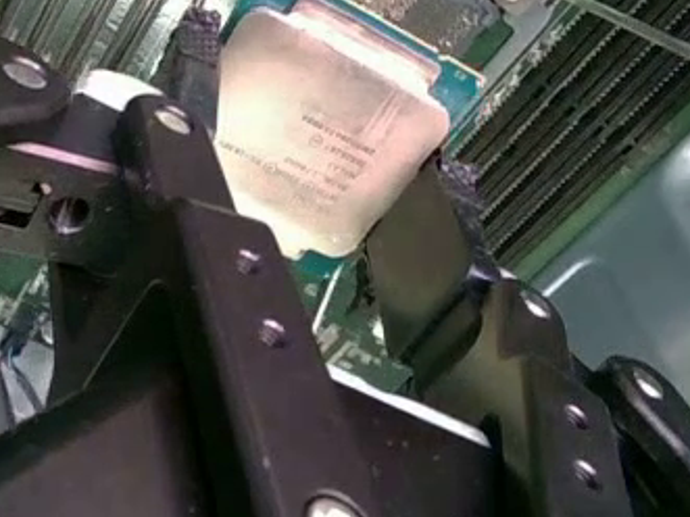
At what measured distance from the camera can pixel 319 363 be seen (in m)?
0.079

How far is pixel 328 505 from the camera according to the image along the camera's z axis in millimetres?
65

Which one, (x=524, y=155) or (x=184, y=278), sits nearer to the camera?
(x=184, y=278)

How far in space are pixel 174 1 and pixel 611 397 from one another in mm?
136

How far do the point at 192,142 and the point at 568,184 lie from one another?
0.498 ft

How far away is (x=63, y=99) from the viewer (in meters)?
0.101

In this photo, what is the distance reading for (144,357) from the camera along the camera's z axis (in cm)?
8.0

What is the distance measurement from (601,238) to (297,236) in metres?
0.114

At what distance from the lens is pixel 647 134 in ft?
0.726

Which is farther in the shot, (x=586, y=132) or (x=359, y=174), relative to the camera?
(x=586, y=132)

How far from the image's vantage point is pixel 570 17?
20.5 cm

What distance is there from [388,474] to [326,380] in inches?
0.49

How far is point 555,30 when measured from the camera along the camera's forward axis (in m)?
0.207

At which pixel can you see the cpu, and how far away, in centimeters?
(319, 124), 14.6 centimeters

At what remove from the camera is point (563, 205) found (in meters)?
0.237

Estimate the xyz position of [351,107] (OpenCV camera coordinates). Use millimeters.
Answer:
(1, -26, 144)

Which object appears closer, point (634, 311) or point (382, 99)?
point (382, 99)

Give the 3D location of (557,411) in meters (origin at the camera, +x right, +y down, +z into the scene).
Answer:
(0.023, 0.017, 0.097)
